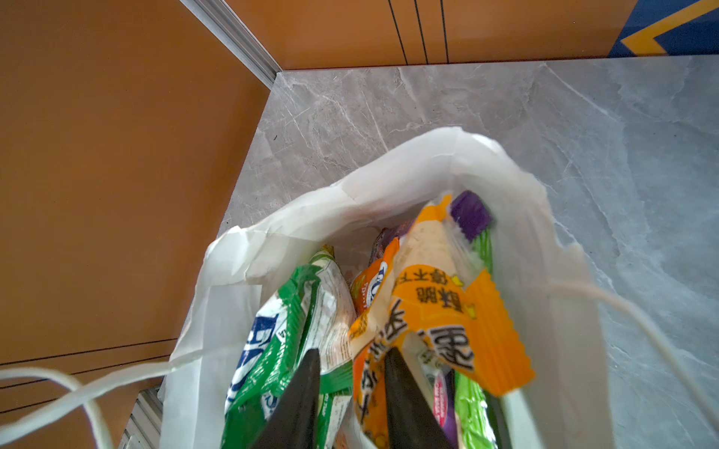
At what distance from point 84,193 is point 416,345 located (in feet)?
1.786

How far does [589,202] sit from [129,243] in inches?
27.59

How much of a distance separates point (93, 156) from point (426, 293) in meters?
0.543

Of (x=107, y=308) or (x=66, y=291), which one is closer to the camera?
(x=66, y=291)

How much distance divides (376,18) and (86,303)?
2.143 ft

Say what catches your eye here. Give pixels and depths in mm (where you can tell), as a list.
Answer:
- green packet (296, 330): 122 mm
- purple packet (471, 213)
- orange packet (448, 303): 89 mm

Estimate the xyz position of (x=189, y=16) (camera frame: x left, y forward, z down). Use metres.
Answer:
(0.295, 0.461, -0.345)

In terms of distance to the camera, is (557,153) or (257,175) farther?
(257,175)

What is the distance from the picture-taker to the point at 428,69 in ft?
1.371

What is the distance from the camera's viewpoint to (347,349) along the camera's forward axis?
0.126 metres

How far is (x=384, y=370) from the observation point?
0.089 m

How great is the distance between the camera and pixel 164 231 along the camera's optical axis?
50.5 cm

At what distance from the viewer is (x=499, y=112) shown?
35.3 centimetres

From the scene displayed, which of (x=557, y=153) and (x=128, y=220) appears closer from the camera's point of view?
(x=557, y=153)

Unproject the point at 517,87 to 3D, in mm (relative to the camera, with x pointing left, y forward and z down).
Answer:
(-232, 350, -169)

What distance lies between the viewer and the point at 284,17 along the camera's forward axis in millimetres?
459

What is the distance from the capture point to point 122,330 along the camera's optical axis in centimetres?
48.5

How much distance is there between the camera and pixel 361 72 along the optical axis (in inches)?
18.94
